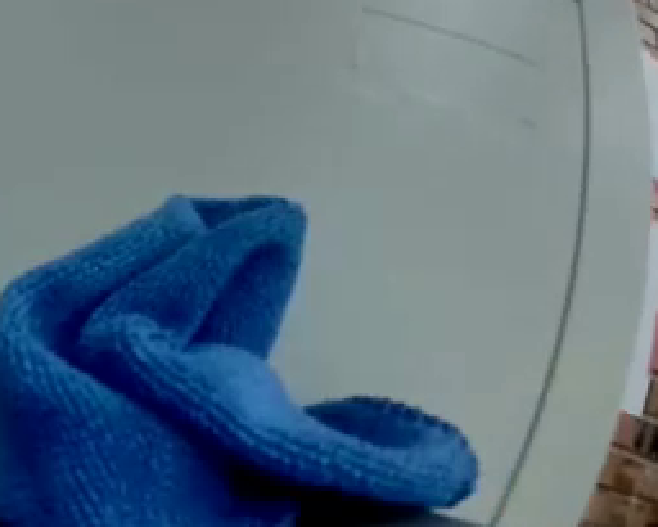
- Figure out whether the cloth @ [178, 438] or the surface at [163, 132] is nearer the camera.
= cloth @ [178, 438]
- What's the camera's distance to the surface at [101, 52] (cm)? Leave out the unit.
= 12.1
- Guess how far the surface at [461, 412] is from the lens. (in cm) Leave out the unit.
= 10.9
